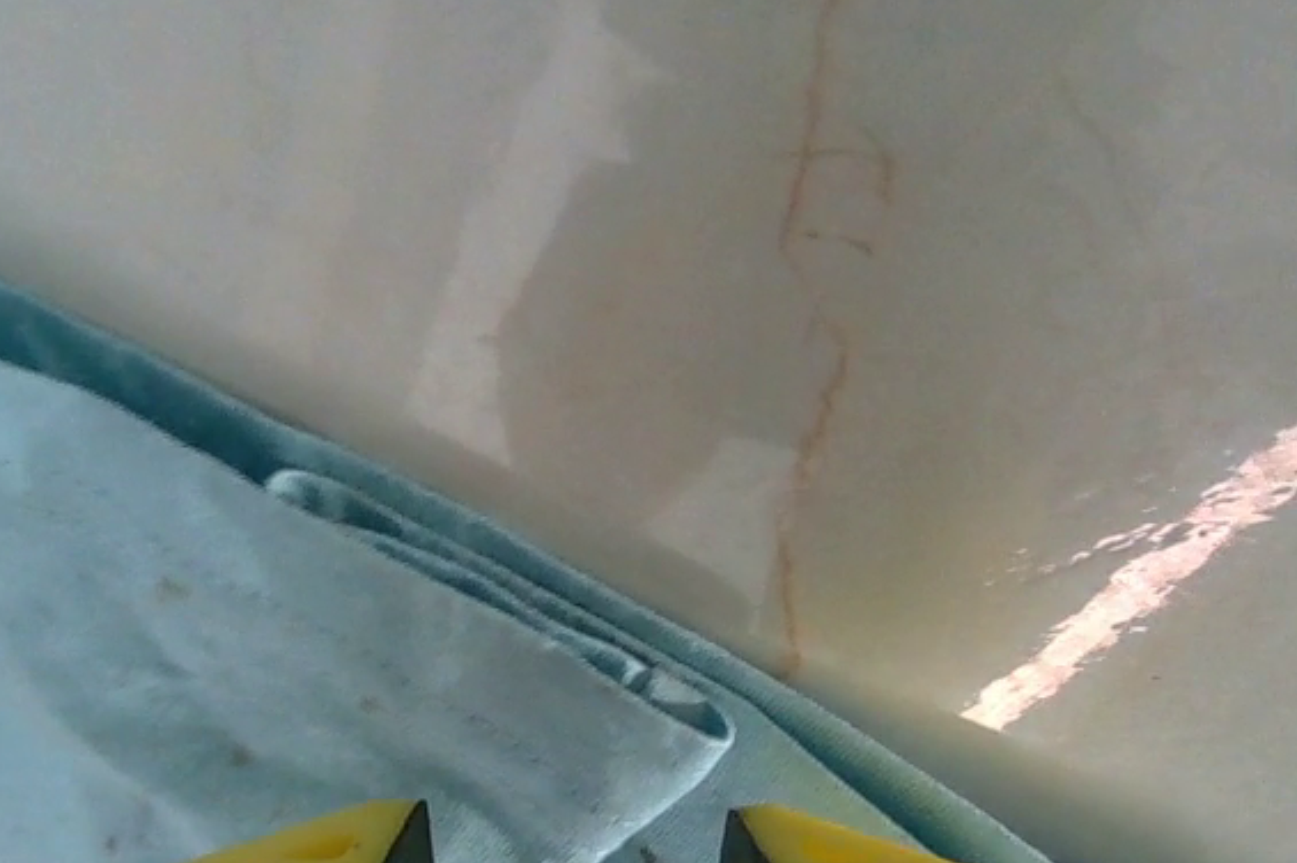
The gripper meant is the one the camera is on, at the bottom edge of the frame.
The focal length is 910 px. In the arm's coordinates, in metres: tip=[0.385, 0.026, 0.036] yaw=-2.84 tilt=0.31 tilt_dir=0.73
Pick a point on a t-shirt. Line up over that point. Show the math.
T-shirt: at (182, 595)
Going straight down, the gripper lands at: (606, 763)
Error right in the picture ~ -0.056 m
Error up in the picture ~ 0.009 m
Picture right, in the arm's axes = (cos(yaw), sin(yaw)) = (cos(-2.84), sin(-2.84)) = (-0.955, -0.297)
Picture up, in the arm's axes = (-sin(yaw), cos(yaw)) = (0.297, -0.955)
Move = error right * picture right + error up * picture up = -0.056 * (-0.955, -0.297) + 0.009 * (0.297, -0.955) = (0.056, 0.008) m
Target = tip + move = (0.385, 0.026) + (0.056, 0.008) = (0.441, 0.034) m
Distance to move = sqrt(0.056**2 + 0.008**2) = 0.057 m
Lined up already (within 0.02 m)? 0.057 >= 0.02, so no
